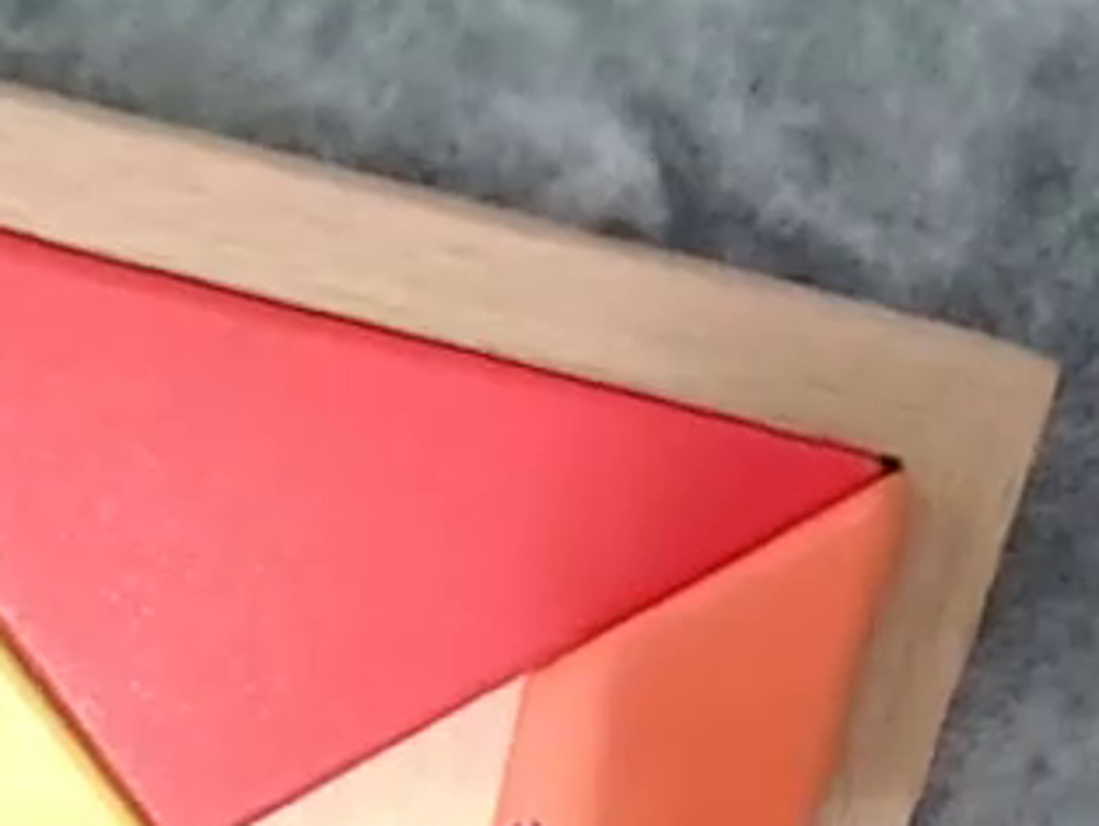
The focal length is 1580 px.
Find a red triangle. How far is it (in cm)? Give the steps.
Location: (271, 530)
Edge pixels: (136, 804), (266, 302)
Size in the image = √((266 − 136)² + (804 − 302)²) = 519 px
Actual size ≈ 4.5 cm
Depth = focal length × actual size / size in the image = 1580 × 4.5 / 519 = 13.7 cm
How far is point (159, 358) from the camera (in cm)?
12.6
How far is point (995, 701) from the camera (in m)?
0.14
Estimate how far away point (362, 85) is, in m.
0.13
